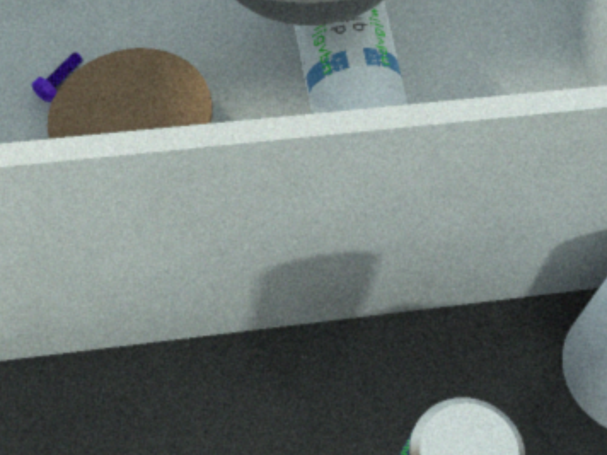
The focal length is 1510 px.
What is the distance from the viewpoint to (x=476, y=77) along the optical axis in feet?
3.016

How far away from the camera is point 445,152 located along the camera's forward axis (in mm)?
676

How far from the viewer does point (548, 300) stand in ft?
2.832

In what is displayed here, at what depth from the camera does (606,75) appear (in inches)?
35.27

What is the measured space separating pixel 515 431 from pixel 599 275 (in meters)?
0.191

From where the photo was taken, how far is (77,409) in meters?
0.806

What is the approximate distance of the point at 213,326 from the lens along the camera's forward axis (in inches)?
32.32

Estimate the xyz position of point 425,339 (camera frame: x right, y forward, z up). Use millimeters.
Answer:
(68, 845, -63)

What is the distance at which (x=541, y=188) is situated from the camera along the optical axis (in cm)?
72.9

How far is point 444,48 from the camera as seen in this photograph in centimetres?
92.6

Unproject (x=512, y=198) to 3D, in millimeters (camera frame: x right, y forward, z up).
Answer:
(102, 735, 14)

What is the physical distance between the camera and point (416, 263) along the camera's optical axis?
2.588ft

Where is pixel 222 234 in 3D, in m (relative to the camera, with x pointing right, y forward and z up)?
(-0.038, 0.714, -0.003)
